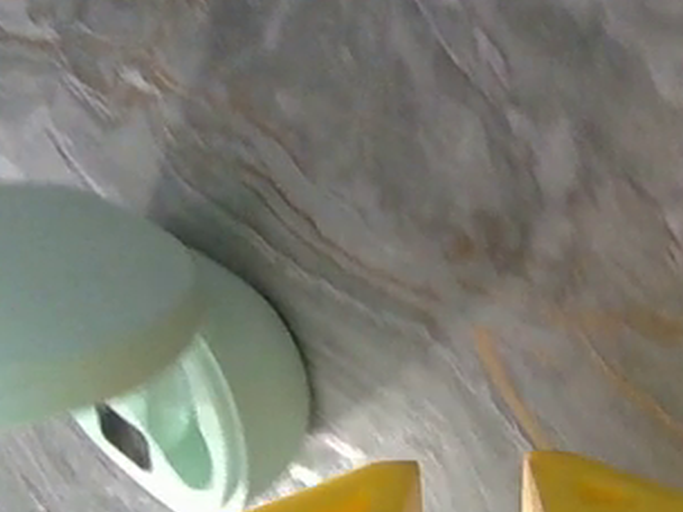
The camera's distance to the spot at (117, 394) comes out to eleven centimetres.
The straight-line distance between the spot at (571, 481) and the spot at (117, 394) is six centimetres.
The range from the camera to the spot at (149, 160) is sixteen centimetres.
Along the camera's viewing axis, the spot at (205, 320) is thirteen centimetres out.
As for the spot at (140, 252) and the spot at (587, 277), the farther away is the spot at (140, 252).
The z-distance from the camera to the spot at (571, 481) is eight centimetres.
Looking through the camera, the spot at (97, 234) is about thirteen centimetres away.
